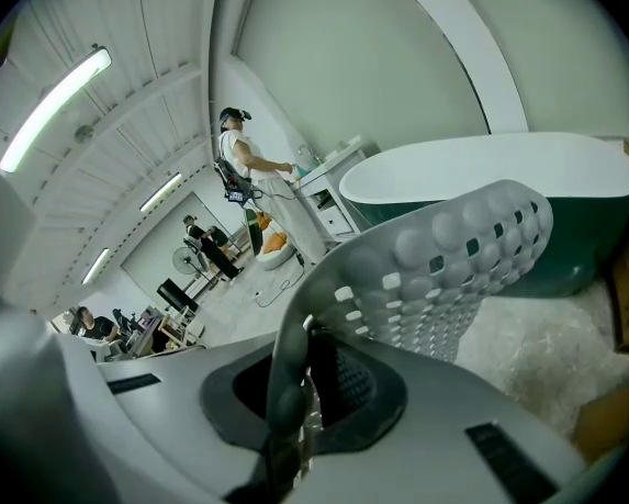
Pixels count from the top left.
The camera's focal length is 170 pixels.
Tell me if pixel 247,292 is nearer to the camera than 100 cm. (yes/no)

no

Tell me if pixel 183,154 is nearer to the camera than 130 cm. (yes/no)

no

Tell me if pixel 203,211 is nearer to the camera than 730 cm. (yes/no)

yes

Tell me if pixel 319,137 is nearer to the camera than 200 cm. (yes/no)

yes

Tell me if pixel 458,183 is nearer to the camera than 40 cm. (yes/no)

no

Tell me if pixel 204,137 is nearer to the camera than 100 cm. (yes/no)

no

